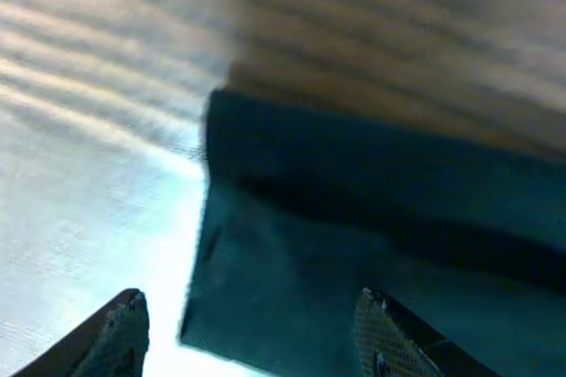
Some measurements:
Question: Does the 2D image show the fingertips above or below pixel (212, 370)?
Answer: above

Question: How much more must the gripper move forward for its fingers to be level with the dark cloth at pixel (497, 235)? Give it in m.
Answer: 0.037

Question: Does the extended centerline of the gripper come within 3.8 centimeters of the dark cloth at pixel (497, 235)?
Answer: no

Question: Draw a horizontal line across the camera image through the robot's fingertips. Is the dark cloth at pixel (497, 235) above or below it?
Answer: above

